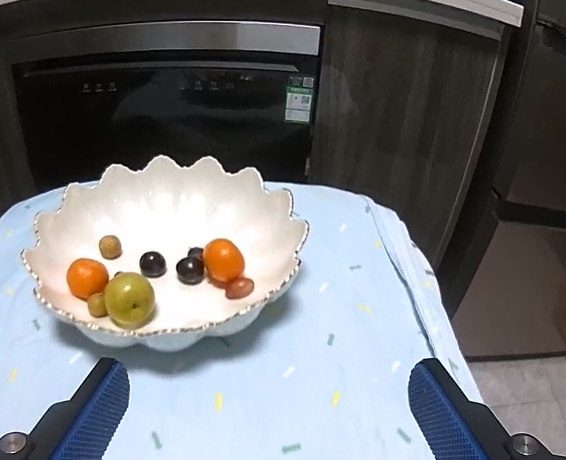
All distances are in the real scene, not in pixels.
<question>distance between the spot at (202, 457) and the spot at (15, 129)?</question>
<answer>About 74.8 cm apart.</answer>
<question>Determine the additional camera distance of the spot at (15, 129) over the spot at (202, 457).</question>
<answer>Depth difference is 41.2 cm.</answer>
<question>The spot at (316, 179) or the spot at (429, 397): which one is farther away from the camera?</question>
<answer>The spot at (316, 179) lies farther out.</answer>
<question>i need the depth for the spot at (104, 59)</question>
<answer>Somewhere near 60.4 cm.</answer>
